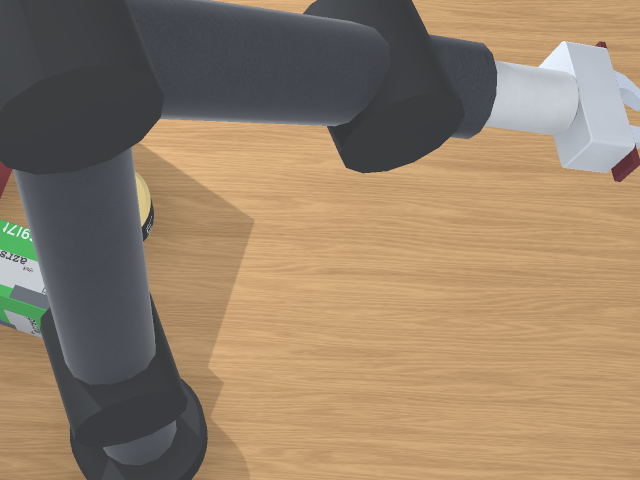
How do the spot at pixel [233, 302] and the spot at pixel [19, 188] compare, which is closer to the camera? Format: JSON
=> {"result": "spot at pixel [19, 188]"}
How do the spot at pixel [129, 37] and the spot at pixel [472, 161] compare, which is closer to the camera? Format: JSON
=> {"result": "spot at pixel [129, 37]"}
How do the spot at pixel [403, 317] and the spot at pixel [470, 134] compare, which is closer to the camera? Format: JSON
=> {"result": "spot at pixel [470, 134]"}
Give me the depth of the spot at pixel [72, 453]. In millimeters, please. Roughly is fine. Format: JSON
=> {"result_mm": 1153}
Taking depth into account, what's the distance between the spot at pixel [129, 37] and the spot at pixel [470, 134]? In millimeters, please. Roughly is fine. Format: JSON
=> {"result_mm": 325}
